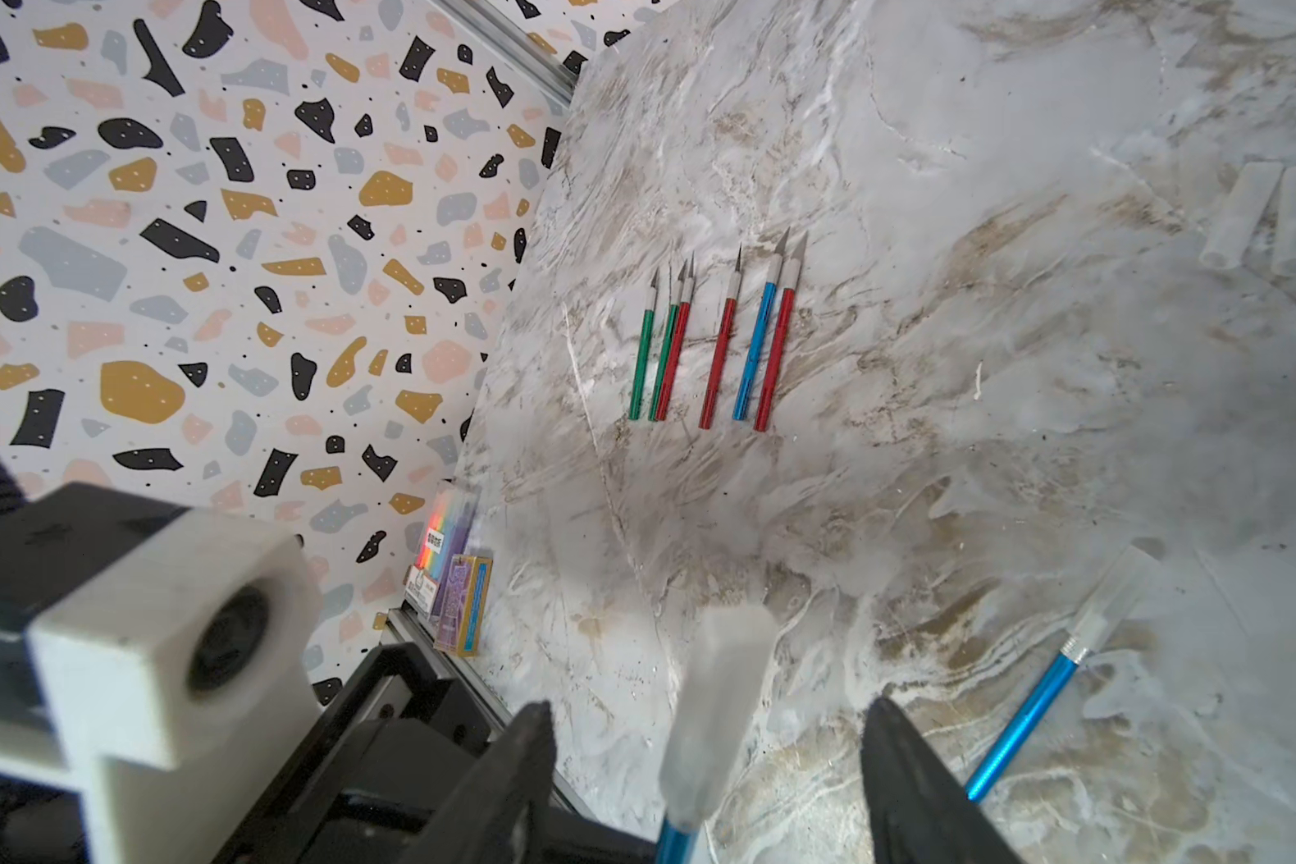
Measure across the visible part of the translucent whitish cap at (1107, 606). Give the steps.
True size ≈ 5.1 cm
Edges: (1070, 658), (1152, 544)
Size in pixels = √((1152 − 1070)² + (658 − 544)²) = 140 px
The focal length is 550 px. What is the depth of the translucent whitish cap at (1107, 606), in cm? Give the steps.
Distance from the camera = focal length × true size / size in pixels = 550 × 5.1 / 140 = 20.0 cm
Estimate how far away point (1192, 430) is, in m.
0.215
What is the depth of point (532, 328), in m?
0.653
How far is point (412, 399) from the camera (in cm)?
72.6
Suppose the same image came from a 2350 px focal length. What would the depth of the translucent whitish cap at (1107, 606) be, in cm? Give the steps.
Distance from the camera = focal length × true size / size in pixels = 2350 × 5.1 / 140 = 85.6 cm
